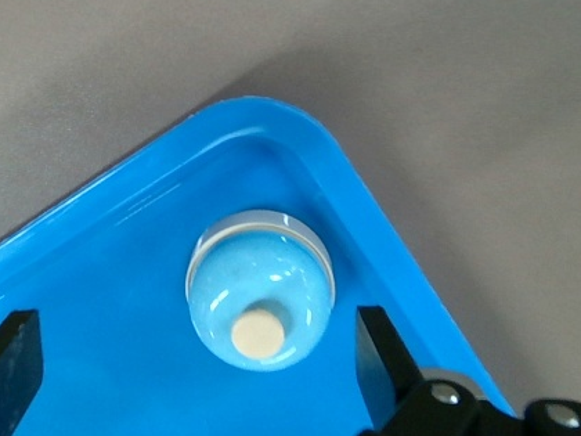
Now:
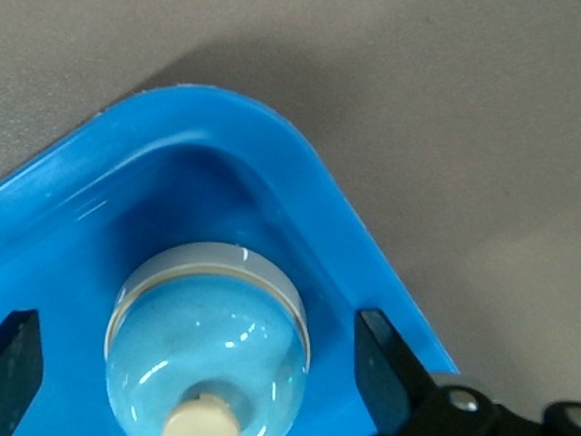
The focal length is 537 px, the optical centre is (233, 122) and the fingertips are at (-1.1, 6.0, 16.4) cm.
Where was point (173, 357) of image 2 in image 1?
[237, 285]
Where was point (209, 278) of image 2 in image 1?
[261, 234]
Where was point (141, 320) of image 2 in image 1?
[213, 263]
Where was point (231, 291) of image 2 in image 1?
[277, 243]
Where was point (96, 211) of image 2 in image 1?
[180, 186]
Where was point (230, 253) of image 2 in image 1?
[276, 217]
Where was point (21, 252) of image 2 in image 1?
[124, 217]
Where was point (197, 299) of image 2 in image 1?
[252, 247]
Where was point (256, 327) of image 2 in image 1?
[295, 268]
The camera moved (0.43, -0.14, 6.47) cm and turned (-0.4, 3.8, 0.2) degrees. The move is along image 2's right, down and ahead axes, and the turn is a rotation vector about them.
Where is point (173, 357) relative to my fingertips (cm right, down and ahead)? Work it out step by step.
Match in image 1: (237, 285)
Lens distortion: small
Corrected for the turn = (237, 285) rotated by (0.4, -3.8, -0.2) degrees = (202, 281)
Parallax in y = 281 - 357 = -76 px
Pixels from centre = 281 - 122 = 159 px
Depth = (focal length * move down - pixels from centre * move ahead) / parallax = (537 * (-0.14) - 159 * 6.47) / (-76) = (-75.18 - 1028.73) / (-76) = -1103.91 / (-76) = 14.5 cm
Right of the camera = (x - centre x) * depth / focal length = (173 - 233) * 14.5 / 537 = -1.6 cm
Down from the camera = (y - centre y) * depth / focal length = (357 - 122) * 14.5 / 537 = 6.3 cm
From the fingertips = (right, down, depth) - fingertips = (-1.6, 6.3, 14.5) - (-1.1, 6.0, 16.4) = (-0.5, 0.3, -1.9) cm
Between the fingers? yes
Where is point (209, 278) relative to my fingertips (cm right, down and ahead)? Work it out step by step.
Match in image 1: (261, 234)
Lens distortion: small
Corrected for the turn = (261, 234) rotated by (0.4, -3.8, -0.2) degrees = (226, 230)
Parallax in y = 230 - 278 = -48 px
Pixels from centre = 230 - 122 = 108 px
Depth = (focal length * move down - pixels from centre * move ahead) / parallax = (537 * (-0.14) - 108 * 6.47) / (-48) = (-75.18 - 698.76) / (-48) = -773.94 / (-48) = 16.1 cm
Right of the camera = (x - centre x) * depth / focal length = (209 - 233) * 16.1 / 537 = -0.7 cm
Down from the camera = (y - centre y) * depth / focal length = (278 - 122) * 16.1 / 537 = 4.7 cm
From the fingertips = (right, down, depth) - fingertips = (-0.7, 4.7, 16.1) - (-1.1, 6.0, 16.4) = (0.4, -1.3, -0.3) cm
Between the fingers? maybe
